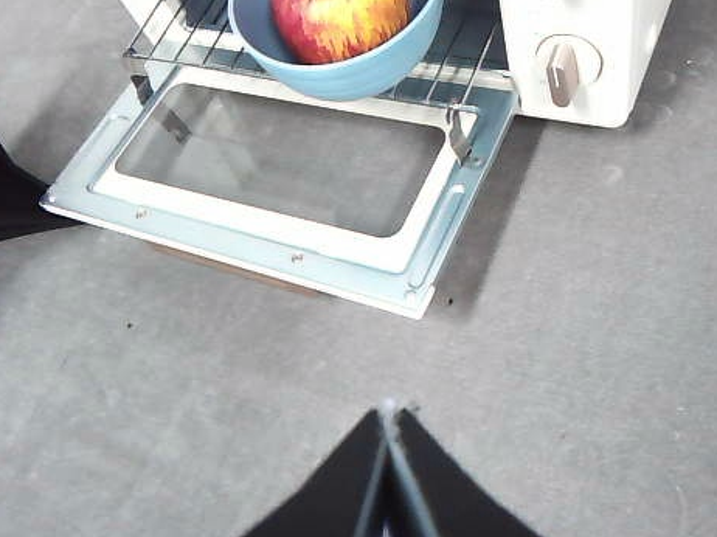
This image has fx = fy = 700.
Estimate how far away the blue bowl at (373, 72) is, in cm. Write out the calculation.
True size ≈ 11.5 cm
Edge pixels: (228, 10), (441, 10)
Apparent size = 441 − 228 = 213 px
Distance = focal length × true size / apparent size = 700 × 11.5 / 213 = 37.8 cm
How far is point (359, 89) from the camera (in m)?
0.367
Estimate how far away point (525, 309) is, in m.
0.409
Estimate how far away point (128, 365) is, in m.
0.459
